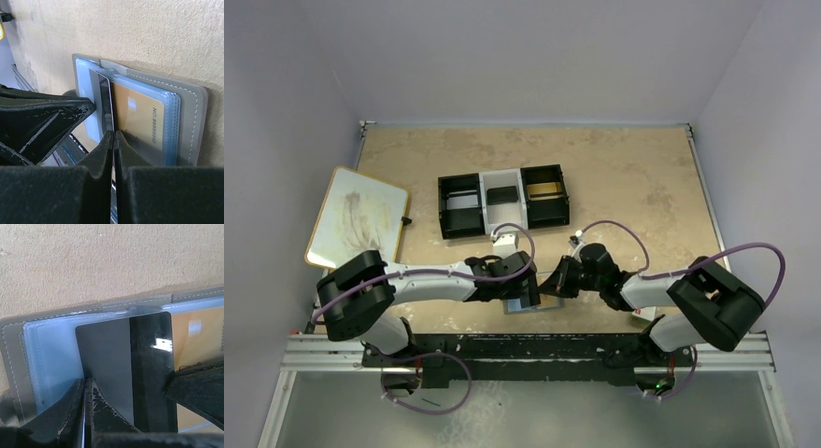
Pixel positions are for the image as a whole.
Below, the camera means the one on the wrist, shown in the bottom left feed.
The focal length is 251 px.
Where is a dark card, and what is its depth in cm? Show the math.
Pixel: (105, 352)
Edge pixels: (85, 376), (172, 371)
Size in pixels = √((172 − 85)² + (376 − 371)²) = 87 px
Real size ≈ 5.6 cm
Depth = focal length × real size / size in pixels = 251 × 5.6 / 87 = 16.2 cm
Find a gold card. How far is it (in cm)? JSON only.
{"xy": [205, 330], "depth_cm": 15.5}
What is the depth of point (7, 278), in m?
0.127
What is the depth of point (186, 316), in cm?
14.8
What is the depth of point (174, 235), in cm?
14.3
